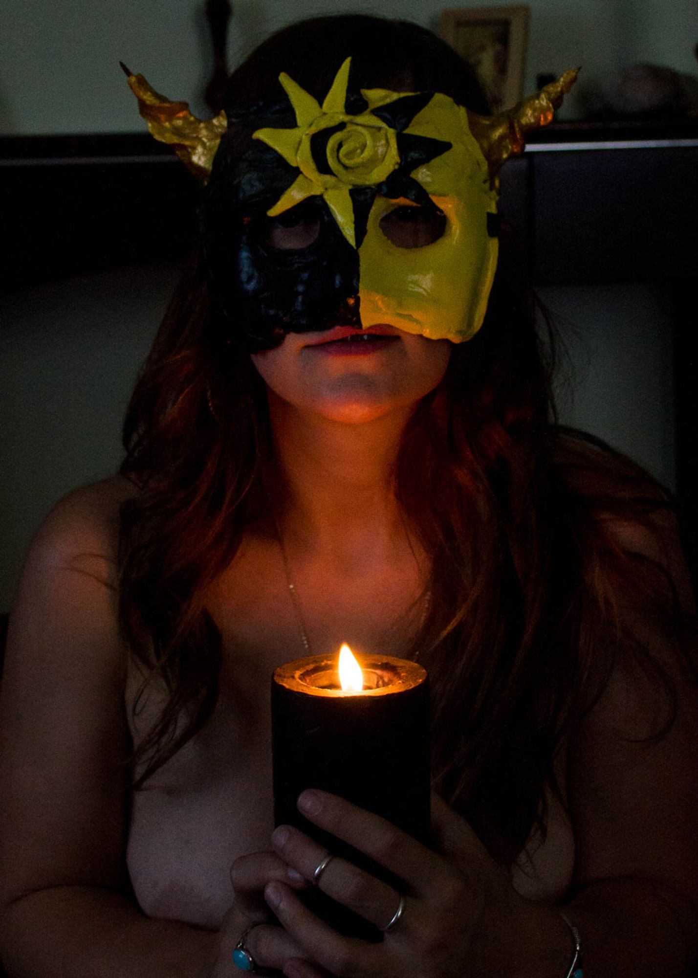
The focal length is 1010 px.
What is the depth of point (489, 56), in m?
1.926
